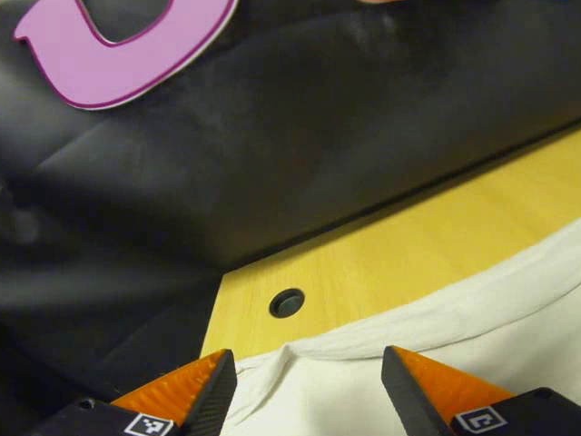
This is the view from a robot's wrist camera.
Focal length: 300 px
A straight line from the wooden table at (416, 243) to pixel (497, 179) would be 184 mm long.
Out of pixel (246, 228) and pixel (185, 299), closest to the camera is pixel (246, 228).
The picture puts pixel (98, 245) at a depth of 342 mm.
